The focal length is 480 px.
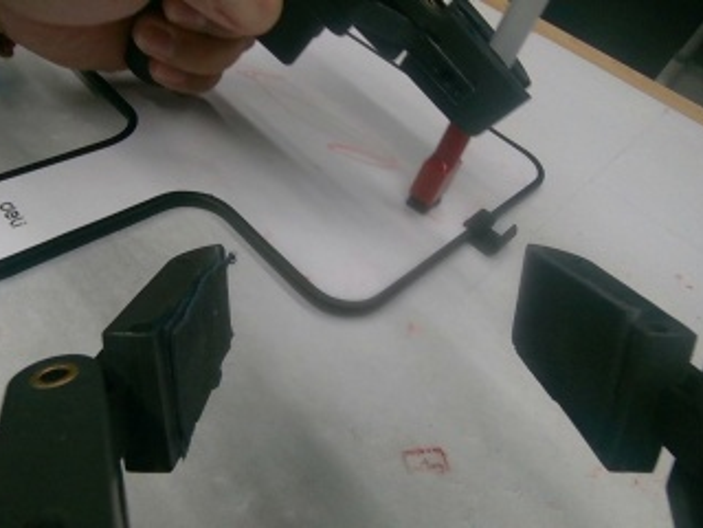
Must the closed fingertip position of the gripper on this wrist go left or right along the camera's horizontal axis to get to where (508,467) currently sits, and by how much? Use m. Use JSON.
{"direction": "right", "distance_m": 0.043}

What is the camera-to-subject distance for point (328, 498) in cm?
12.8

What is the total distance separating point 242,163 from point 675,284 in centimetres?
20.3

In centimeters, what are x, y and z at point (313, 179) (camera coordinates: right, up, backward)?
(-1.7, 3.6, -20.4)

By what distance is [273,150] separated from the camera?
0.690 ft

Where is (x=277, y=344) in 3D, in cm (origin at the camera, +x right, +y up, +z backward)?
(-2.4, -2.6, -15.4)

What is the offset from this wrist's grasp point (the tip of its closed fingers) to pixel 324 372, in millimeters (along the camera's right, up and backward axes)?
(-14, -26, -39)

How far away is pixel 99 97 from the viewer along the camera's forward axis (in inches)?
8.32

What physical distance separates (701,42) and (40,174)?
1702mm

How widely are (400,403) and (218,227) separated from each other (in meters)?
0.092

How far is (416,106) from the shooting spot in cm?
26.4

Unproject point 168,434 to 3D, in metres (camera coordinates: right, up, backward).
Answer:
(-0.028, -0.026, -0.070)

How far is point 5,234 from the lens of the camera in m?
0.150

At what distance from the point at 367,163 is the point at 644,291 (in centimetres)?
13.6

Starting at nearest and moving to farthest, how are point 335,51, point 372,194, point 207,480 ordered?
point 207,480, point 372,194, point 335,51

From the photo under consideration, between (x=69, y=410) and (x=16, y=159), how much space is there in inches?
6.35

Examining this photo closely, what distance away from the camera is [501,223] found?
0.728 ft

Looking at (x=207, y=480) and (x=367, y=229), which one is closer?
(x=207, y=480)

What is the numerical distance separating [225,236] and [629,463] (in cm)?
14.2

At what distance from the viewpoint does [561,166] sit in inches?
10.53

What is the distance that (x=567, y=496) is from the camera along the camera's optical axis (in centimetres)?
14.4

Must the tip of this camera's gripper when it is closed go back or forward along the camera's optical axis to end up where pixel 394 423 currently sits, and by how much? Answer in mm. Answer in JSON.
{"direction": "forward", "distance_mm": 34}

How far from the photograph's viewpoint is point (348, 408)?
0.146 meters

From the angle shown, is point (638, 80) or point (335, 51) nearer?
point (335, 51)

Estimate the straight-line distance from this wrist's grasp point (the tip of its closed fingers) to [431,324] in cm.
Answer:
6.7

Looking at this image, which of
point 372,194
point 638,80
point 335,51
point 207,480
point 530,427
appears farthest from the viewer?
point 638,80

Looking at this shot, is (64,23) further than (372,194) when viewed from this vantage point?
No
